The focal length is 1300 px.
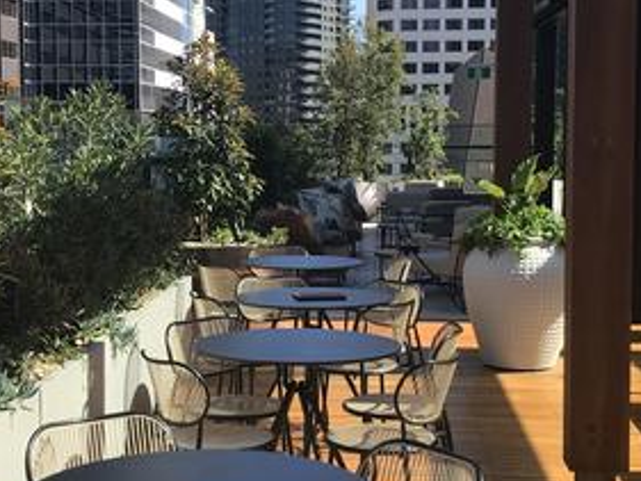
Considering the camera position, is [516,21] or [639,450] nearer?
[639,450]

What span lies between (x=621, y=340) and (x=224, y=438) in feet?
5.92

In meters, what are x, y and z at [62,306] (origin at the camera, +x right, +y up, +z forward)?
(-1.25, -0.32, 6.27)

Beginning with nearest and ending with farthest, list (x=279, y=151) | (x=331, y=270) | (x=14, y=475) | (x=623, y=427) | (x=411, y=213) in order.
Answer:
(x=14, y=475)
(x=623, y=427)
(x=331, y=270)
(x=279, y=151)
(x=411, y=213)

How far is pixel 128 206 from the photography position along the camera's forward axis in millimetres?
9161

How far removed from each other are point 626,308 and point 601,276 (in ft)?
0.59

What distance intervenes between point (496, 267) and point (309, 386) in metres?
3.08

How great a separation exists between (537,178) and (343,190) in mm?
9811

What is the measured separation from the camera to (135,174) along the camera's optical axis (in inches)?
400

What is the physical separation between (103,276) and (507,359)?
2959 millimetres

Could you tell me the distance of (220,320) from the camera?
6.57m

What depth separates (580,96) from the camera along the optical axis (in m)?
5.60

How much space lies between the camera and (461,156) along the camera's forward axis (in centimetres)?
2734

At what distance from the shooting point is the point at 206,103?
12.4 meters

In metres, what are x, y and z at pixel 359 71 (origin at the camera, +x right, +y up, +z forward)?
(0.81, 3.52, 27.18)

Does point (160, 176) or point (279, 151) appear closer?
point (160, 176)

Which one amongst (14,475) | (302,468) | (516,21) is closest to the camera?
(302,468)

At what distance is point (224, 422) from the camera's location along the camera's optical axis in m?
5.82

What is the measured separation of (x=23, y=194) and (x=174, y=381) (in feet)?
8.76

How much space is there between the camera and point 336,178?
75.8ft

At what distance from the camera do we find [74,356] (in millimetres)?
6275

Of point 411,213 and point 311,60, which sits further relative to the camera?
point 311,60

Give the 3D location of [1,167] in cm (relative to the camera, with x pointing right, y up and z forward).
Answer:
(-143, 33, 578)
